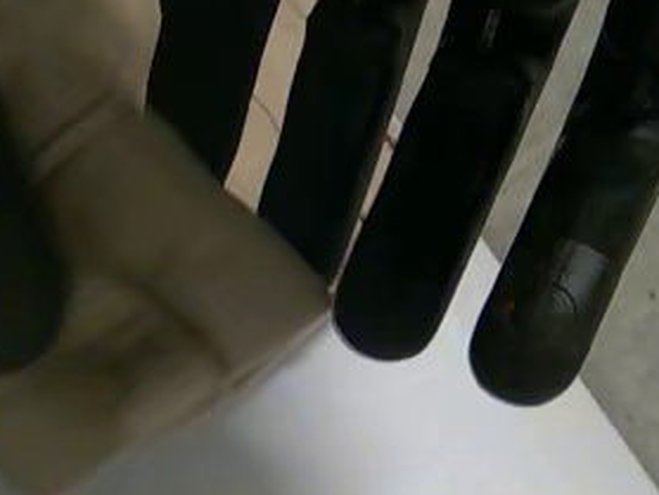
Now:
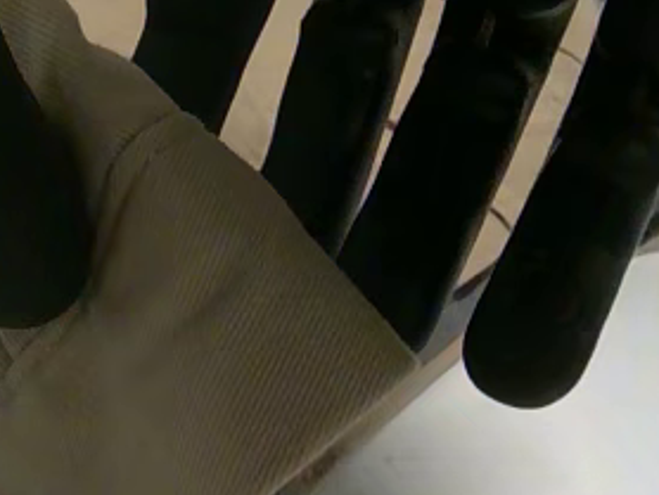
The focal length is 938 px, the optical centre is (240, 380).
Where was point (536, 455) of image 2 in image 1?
out of view
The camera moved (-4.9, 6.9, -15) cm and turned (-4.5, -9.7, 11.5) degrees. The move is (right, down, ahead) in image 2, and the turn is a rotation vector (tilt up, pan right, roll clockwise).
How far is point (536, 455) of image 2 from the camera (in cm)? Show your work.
Same point in image 1: out of view, so can't triangulate
Depth by eye ≈ 35.9 cm
